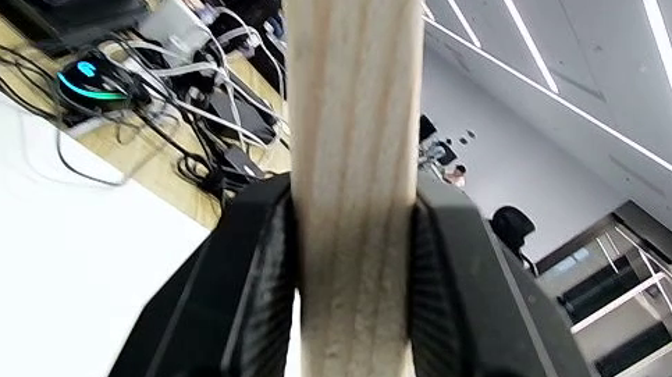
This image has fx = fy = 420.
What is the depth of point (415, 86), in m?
0.074
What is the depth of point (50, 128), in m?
0.393
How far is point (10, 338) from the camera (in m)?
0.252
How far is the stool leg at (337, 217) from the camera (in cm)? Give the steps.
True span ≈ 2.1 cm
Endpoints: (297, 217), (409, 217)
Span in pixels = 409 − 297 = 112 px
Depth = focal length × true span / span in pixels = 420 × 2.1 / 112 = 7.9 cm
